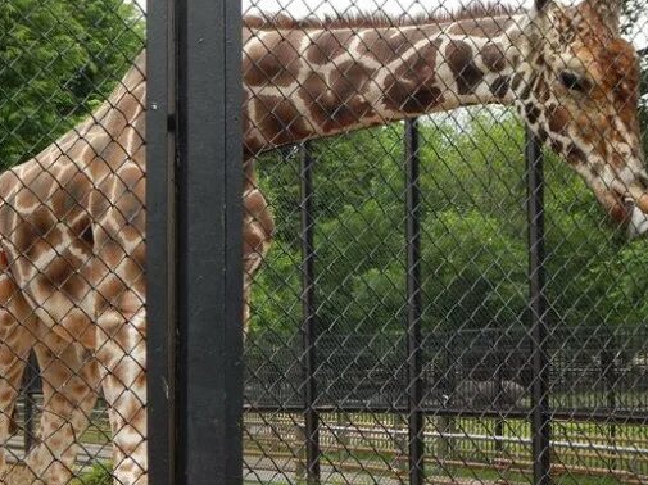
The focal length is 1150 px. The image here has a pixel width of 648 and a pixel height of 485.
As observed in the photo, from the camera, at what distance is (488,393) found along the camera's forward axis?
813cm

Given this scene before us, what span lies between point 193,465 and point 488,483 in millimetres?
6079

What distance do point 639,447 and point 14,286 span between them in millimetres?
3522

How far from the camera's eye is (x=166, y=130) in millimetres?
2210

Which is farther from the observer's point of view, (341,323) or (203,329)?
(341,323)

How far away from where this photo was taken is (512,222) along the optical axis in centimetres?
728

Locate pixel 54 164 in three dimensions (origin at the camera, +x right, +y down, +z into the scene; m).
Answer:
(-1.15, -0.33, 4.96)

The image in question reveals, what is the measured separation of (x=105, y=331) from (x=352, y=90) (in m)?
1.25

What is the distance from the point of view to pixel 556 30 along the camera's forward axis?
4.06 m

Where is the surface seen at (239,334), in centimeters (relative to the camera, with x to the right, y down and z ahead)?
(-16, 18, 221)

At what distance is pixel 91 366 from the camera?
17.4ft

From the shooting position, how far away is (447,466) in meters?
4.71

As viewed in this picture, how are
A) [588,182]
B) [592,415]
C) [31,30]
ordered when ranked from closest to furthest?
[31,30]
[588,182]
[592,415]

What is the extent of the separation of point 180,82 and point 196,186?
0.67 ft

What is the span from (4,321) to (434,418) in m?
4.42

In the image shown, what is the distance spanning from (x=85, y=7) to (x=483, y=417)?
4628 mm

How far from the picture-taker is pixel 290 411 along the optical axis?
4299 millimetres

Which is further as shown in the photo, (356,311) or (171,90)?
(356,311)

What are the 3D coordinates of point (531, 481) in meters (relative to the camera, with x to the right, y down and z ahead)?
(1.22, 1.40, 6.74)

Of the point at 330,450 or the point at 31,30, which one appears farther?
the point at 330,450

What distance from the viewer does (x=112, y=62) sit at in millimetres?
6309

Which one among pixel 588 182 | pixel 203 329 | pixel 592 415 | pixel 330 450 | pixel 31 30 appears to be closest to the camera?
pixel 203 329

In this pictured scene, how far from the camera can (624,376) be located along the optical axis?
6507mm
